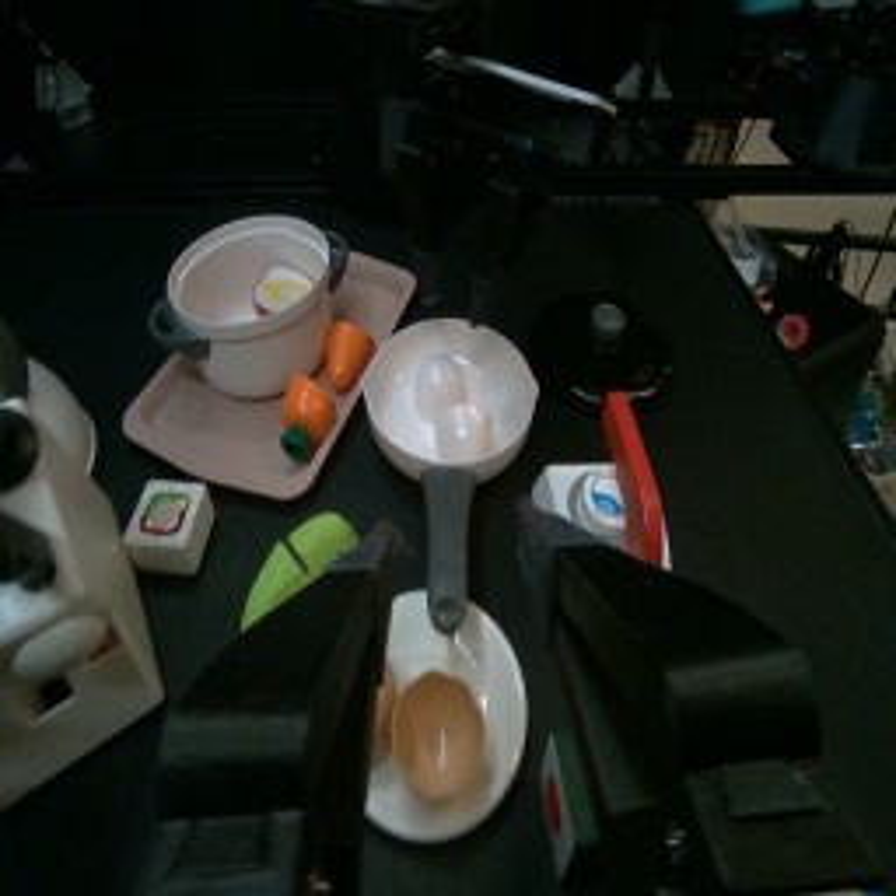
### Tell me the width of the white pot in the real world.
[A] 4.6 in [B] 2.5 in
A

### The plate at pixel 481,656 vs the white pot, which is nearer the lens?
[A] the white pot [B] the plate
B

